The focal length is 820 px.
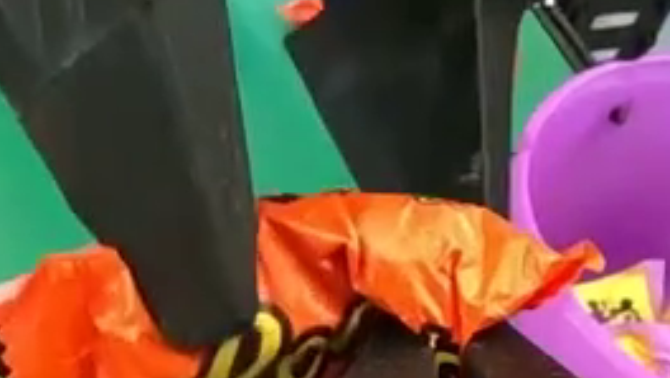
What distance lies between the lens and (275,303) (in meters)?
0.100

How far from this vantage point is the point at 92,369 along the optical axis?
10.6 centimetres

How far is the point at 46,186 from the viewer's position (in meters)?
0.418

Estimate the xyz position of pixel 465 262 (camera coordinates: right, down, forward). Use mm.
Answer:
(16, 9, 99)

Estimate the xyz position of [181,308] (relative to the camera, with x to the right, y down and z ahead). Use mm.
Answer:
(-18, 14, 97)

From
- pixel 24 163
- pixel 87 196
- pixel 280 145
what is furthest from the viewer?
pixel 280 145

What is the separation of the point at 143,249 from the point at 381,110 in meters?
0.068

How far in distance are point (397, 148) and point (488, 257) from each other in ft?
0.171

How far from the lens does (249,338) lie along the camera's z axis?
9.8cm

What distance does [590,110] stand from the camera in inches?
13.04

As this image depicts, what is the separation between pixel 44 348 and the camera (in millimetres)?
104

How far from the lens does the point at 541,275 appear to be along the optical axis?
0.100 metres

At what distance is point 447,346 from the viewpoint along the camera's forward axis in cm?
9.3

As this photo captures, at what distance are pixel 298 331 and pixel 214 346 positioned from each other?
0.034ft

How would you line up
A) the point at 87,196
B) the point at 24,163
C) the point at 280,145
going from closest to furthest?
the point at 87,196, the point at 24,163, the point at 280,145

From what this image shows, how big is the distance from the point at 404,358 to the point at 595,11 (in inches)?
27.71

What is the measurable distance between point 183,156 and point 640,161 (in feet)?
1.010

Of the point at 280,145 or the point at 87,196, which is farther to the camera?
the point at 280,145

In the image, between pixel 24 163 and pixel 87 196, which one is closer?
pixel 87 196

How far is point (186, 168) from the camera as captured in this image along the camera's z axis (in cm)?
9.1

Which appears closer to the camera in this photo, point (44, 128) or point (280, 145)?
point (44, 128)

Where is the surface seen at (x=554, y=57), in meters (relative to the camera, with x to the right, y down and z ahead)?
(0.141, -0.085, 0.534)
